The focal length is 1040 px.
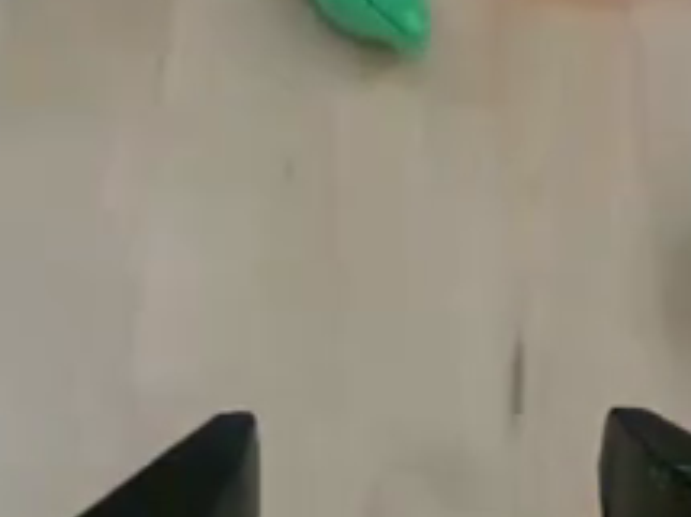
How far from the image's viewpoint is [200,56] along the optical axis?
0.29 metres

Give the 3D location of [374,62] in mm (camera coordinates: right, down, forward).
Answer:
(8, -55, 297)

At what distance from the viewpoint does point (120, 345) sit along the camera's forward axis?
246 millimetres

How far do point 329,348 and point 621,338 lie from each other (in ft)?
0.26

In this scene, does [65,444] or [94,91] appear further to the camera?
[94,91]

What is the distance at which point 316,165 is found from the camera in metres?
0.28

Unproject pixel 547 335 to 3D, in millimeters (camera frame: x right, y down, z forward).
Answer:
(52, 20, 271)

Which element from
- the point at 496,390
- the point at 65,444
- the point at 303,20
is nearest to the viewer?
the point at 65,444

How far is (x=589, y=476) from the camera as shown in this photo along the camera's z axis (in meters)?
0.09

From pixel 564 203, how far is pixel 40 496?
0.517 ft

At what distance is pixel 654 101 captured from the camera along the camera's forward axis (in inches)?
12.27

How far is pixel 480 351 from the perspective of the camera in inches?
10.44

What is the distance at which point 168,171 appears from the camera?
0.27 meters

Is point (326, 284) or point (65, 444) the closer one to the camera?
point (65, 444)

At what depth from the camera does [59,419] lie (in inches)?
9.26

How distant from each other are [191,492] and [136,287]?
0.573 feet

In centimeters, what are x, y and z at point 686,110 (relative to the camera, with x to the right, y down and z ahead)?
(10.1, -4.4, 31.3)

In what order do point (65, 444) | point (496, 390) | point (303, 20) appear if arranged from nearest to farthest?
point (65, 444)
point (496, 390)
point (303, 20)

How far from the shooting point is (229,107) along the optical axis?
0.923 feet

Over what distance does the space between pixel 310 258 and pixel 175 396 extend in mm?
50

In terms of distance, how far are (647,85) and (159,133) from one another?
146 mm

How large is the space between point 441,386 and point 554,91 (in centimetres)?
10.0
